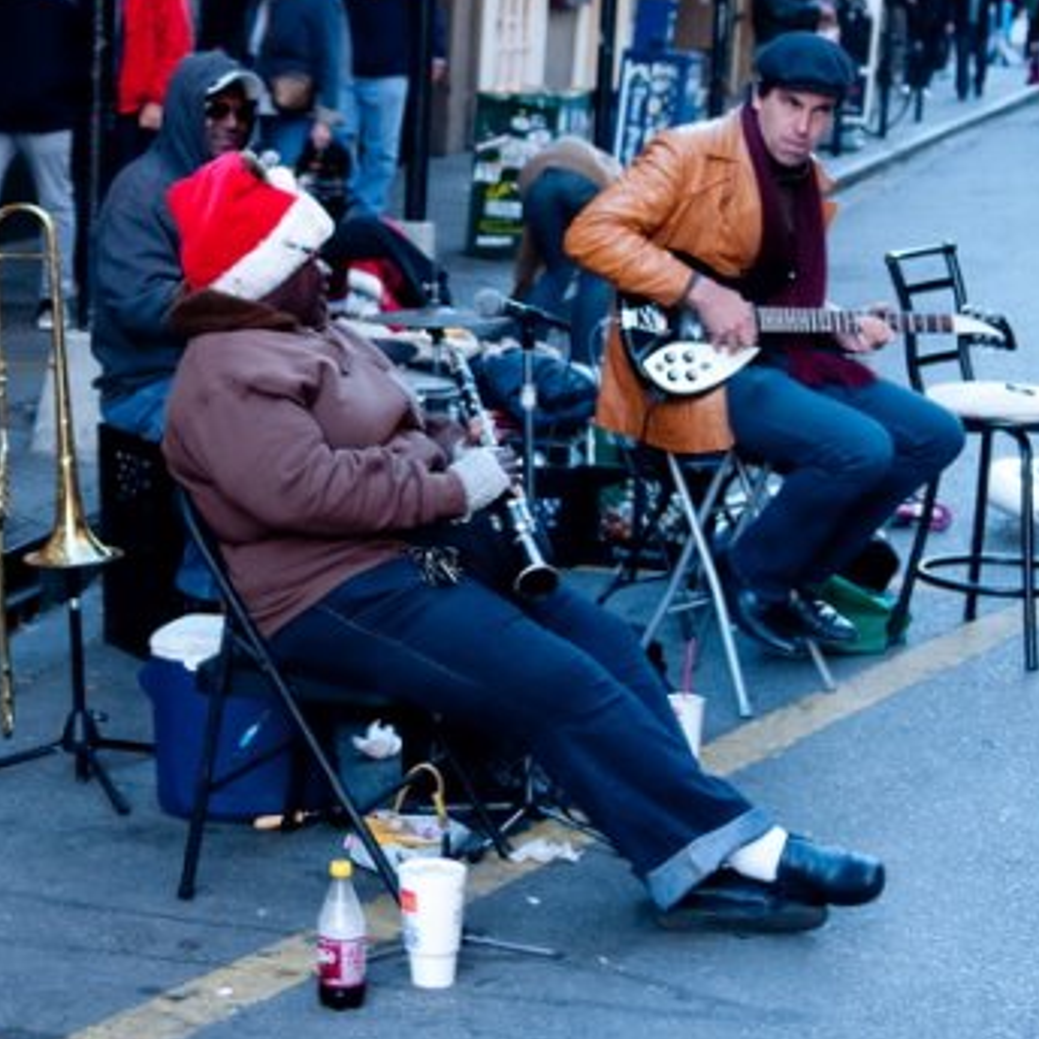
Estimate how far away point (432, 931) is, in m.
4.797
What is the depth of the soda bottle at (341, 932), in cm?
466.0
